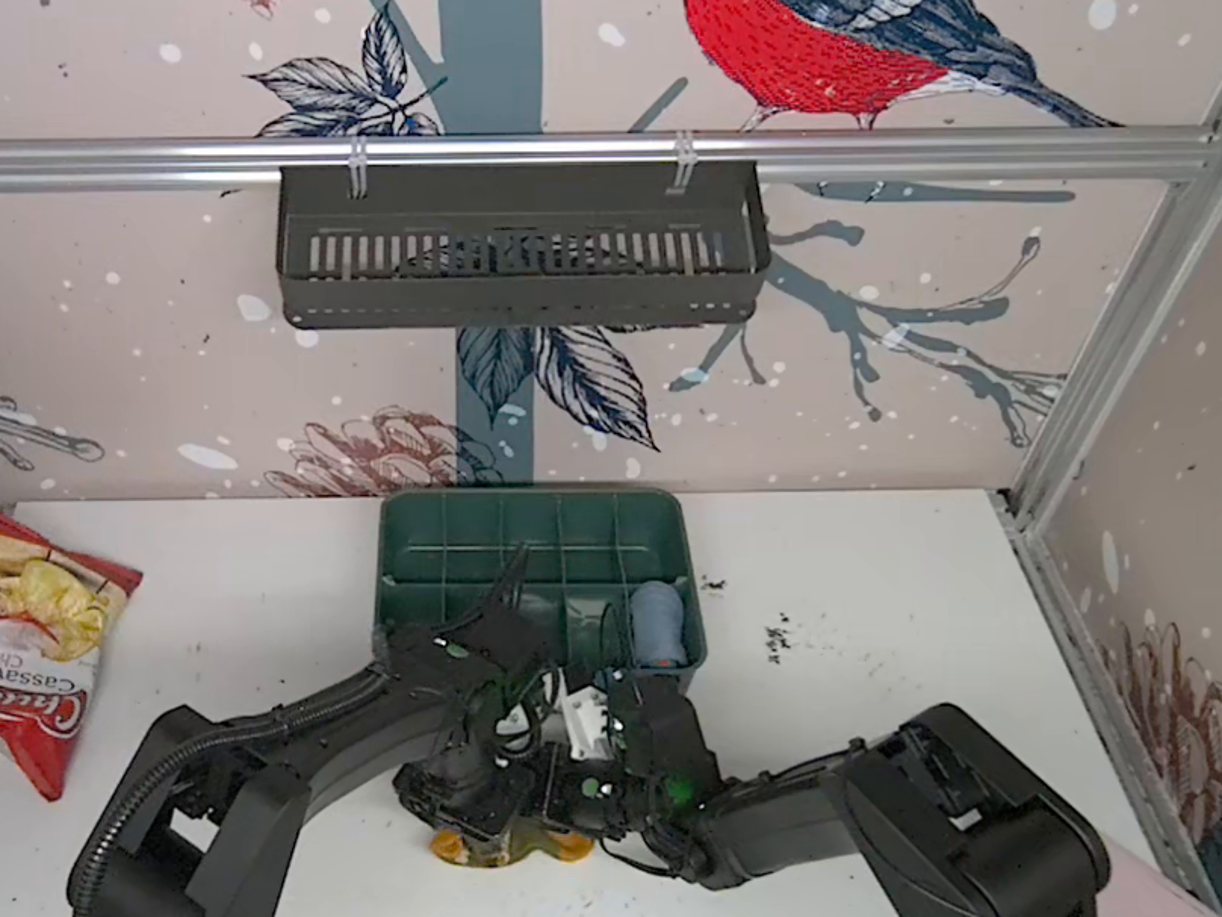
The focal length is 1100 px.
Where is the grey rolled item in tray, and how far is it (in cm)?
(657, 613), 104.0 cm
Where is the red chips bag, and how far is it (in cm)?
(26, 616), 105.2 cm
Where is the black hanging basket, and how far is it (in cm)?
(357, 253), 94.7 cm
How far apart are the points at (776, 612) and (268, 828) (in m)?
0.734
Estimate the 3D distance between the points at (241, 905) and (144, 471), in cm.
79.1
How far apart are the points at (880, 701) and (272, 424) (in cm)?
68.7
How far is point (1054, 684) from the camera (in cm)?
108.2
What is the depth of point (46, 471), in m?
1.232
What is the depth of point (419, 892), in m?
0.941
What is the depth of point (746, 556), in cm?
117.8
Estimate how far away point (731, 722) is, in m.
1.074
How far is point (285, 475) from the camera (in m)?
1.238
